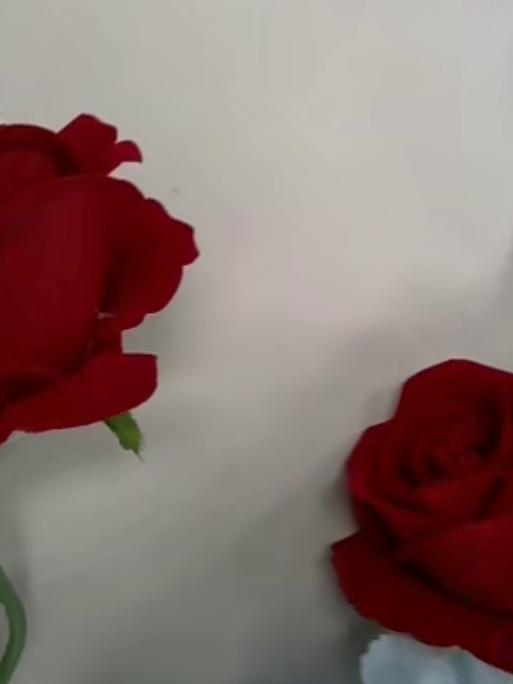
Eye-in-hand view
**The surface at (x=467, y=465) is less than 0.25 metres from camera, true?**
Yep.

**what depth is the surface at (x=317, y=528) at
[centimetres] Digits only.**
22.3

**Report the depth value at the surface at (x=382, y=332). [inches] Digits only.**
9.2

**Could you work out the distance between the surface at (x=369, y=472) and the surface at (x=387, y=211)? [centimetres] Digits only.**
8.6

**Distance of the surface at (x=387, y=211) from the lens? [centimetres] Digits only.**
23.5

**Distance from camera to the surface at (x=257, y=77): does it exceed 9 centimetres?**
Yep.

